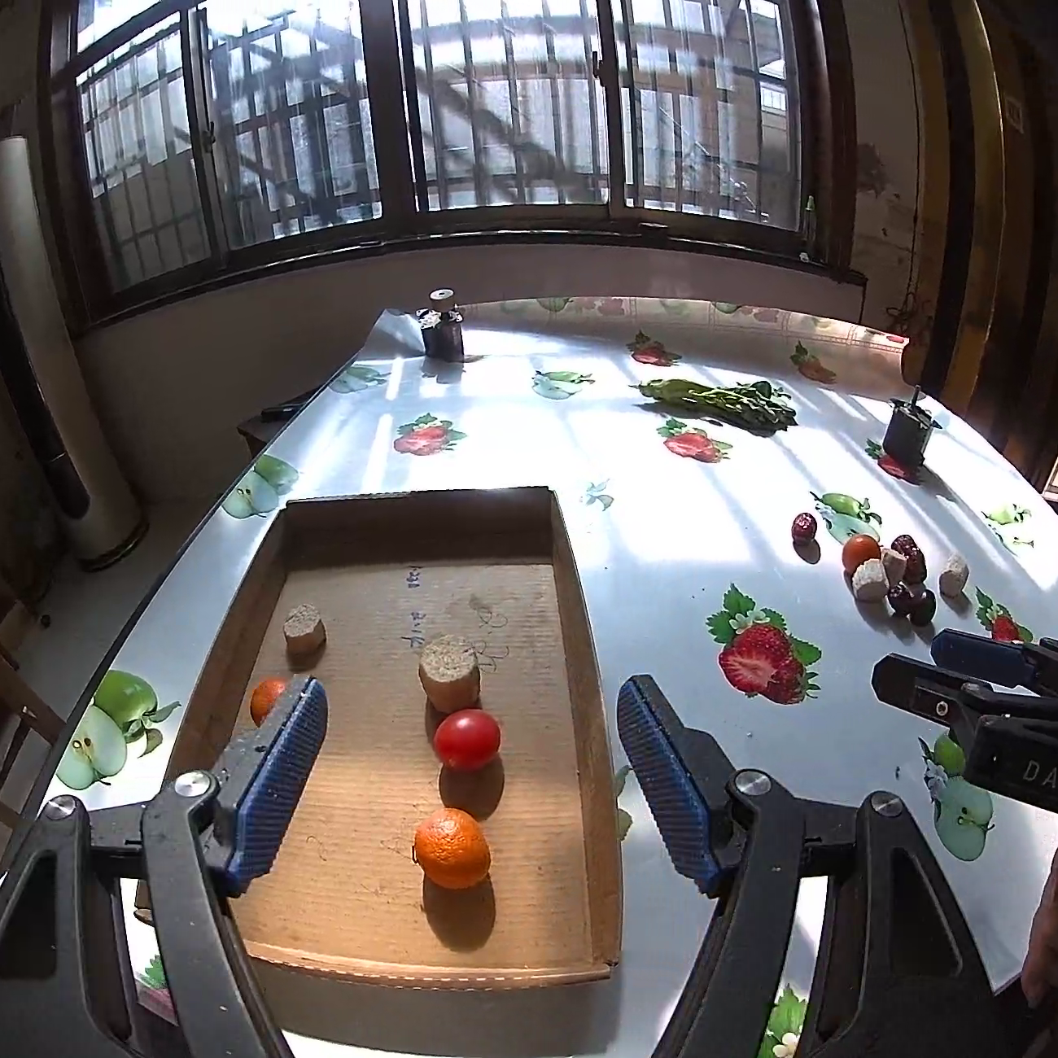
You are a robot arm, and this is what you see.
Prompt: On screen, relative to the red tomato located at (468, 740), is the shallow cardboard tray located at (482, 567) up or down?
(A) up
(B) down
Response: (A) up

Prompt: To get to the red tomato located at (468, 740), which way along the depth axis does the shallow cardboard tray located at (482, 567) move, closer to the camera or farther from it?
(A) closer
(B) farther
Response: (A) closer

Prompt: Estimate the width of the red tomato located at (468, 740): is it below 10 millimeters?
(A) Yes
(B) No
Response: (B) No

